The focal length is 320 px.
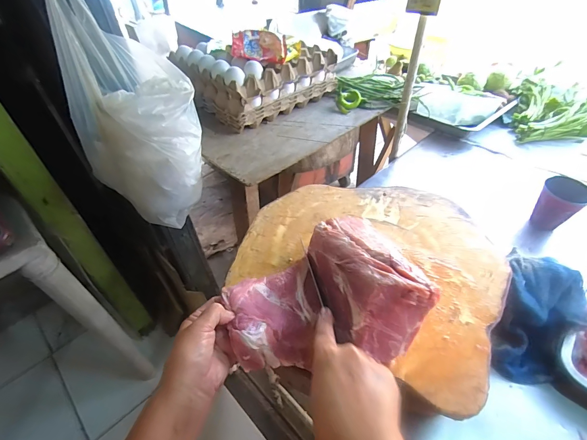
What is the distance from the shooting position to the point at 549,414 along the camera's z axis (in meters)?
0.437

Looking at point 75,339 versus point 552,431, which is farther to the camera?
point 75,339

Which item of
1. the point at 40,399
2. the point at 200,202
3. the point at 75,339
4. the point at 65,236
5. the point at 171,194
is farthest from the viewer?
the point at 200,202

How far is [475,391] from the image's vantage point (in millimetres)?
366

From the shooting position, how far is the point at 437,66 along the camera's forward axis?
125.8 centimetres

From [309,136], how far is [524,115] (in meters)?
0.688

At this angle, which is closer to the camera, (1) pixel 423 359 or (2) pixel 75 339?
(1) pixel 423 359

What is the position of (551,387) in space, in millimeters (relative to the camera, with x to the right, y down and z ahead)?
(369, 240, 457)

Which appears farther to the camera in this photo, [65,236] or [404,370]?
[65,236]

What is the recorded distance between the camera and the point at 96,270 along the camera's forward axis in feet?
3.070

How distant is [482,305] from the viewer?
447 mm

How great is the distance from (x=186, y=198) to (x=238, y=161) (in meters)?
0.121

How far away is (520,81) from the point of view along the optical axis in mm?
1028

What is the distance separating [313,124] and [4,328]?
141.5 centimetres

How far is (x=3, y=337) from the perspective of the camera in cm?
124.9

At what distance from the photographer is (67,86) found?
0.563m

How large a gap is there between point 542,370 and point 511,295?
113 mm

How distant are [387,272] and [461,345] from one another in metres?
0.152

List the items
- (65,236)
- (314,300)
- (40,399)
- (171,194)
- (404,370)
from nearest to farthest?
(404,370) < (314,300) < (171,194) < (65,236) < (40,399)

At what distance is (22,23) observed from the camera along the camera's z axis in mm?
888

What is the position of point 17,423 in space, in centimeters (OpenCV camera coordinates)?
(-87.7, 64.6, 101.5)

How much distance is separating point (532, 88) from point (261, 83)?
2.911 ft

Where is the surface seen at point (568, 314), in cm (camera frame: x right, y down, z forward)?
(41.3, 14.2, 48.1)
